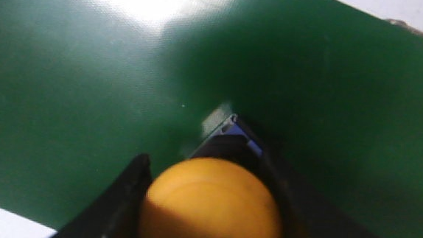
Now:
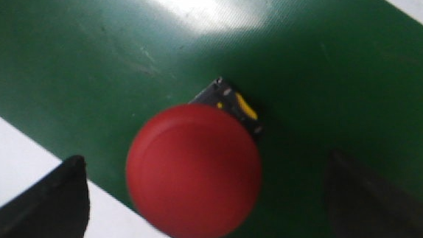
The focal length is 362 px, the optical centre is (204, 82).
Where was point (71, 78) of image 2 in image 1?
[26, 137]
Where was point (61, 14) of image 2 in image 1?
[1, 73]
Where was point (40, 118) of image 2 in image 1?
[1, 186]
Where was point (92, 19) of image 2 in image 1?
[36, 71]
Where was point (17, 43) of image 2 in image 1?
out of view
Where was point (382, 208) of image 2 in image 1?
on the gripper
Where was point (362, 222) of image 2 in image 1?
on the gripper
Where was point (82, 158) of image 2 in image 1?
on the gripper
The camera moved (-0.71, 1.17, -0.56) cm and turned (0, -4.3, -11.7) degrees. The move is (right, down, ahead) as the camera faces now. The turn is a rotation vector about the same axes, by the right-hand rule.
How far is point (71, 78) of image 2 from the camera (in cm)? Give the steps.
In image 1: (26, 137)
Lens distortion: small
With the camera's turn undone = (26, 137) rotated by (0, 4.3, 11.7) degrees = (51, 102)
Disparity in y = 102 - 78 = 24 px
Pixels from centre = 102 - 82 = 20 px
Depth = (focal length × move down - pixels from centre × move ahead) / disparity = (362 × 1.17 - 20 × (-0.56)) / 24 = (423.54 - (-11.2)) / 24 = 434.74 / 24 = 18.1 cm
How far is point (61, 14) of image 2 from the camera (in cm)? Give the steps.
In image 1: (1, 73)
Lens distortion: small
With the camera's turn undone = (1, 73) rotated by (0, 4.3, 11.7) degrees = (41, 37)
Disparity in y = 37 - 14 = 23 px
Pixels from centre = 37 - 82 = -45 px
Depth = (focal length × move down - pixels from centre × move ahead) / disparity = (362 × 1.17 - (-45) × (-0.56)) / 23 = (423.54 - 25.2) / 23 = 398.34 / 23 = 17.3 cm
